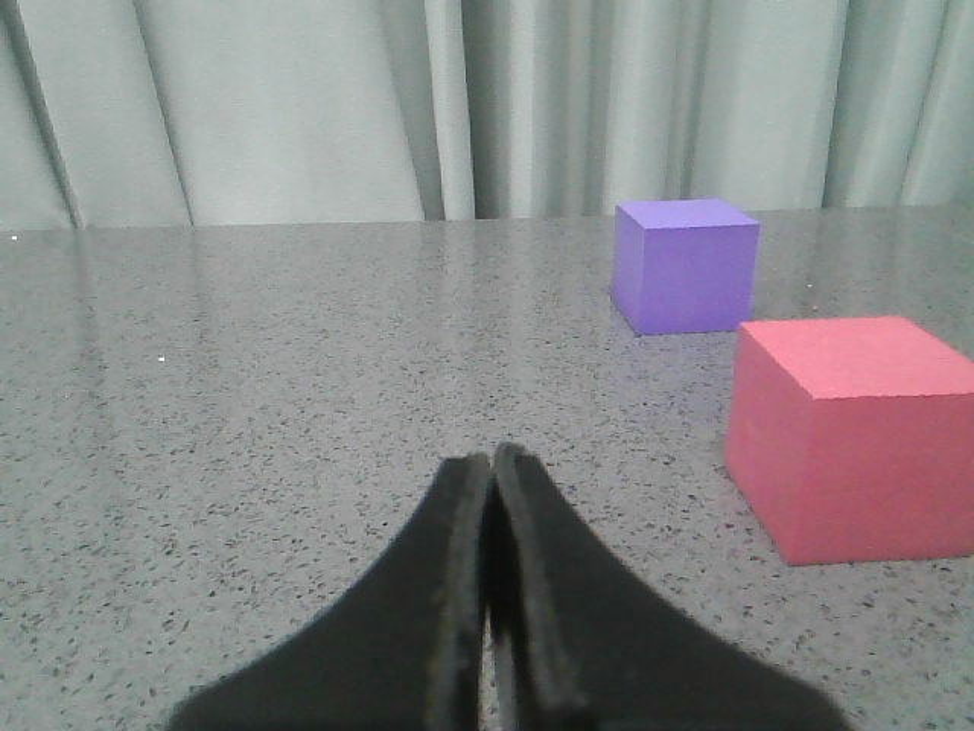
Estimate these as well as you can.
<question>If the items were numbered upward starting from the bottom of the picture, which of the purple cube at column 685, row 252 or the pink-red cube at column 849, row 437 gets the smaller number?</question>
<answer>the pink-red cube</answer>
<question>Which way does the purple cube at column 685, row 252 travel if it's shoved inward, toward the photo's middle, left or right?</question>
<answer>left</answer>
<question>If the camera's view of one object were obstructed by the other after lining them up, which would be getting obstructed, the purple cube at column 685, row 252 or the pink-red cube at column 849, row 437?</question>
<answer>the purple cube</answer>
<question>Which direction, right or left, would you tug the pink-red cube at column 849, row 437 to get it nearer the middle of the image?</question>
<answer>left</answer>
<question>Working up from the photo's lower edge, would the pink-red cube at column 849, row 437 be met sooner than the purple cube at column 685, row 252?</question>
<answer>yes</answer>
